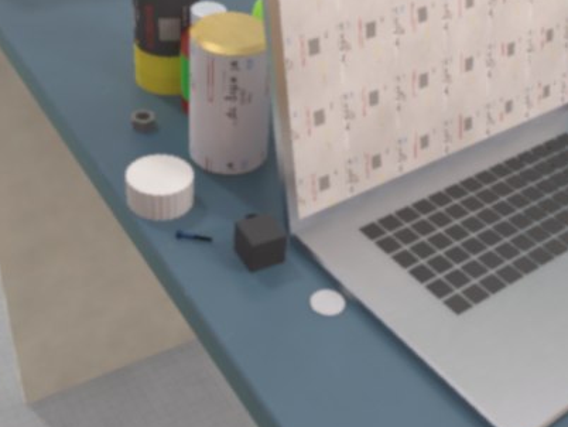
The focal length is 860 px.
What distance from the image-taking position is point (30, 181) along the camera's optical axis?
4.082ft

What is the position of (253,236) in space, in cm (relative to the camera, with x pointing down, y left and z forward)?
(1.7, 2.2, 63.7)

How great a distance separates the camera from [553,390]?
56.4cm

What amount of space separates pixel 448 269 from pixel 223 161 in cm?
20.8

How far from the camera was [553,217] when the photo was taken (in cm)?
70.7

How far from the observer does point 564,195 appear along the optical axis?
0.729 metres

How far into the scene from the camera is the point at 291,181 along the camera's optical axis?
25.66 inches

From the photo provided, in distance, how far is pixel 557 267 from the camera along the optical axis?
25.93 inches

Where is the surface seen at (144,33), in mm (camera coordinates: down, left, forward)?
(-162, 124, 791)

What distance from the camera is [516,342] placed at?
0.595 m

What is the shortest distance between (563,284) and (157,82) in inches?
16.24

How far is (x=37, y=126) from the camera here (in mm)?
1196

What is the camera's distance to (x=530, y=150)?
2.558 ft

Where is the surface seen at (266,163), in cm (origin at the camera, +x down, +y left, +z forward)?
(-4.4, 1.5, 75.5)
